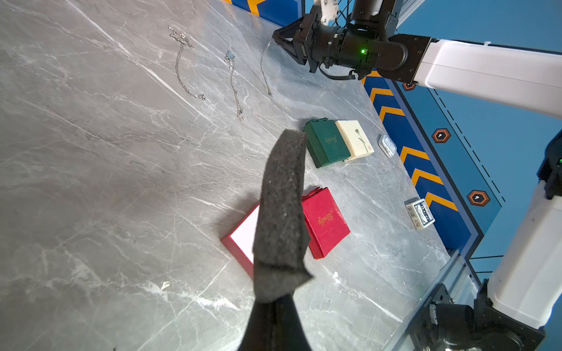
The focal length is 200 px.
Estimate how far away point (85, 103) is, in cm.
22.5
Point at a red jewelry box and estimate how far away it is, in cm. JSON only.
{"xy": [326, 224], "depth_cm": 32.5}
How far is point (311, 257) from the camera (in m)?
0.311
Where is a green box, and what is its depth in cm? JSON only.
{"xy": [326, 145], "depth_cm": 38.8}
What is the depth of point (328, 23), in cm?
38.8
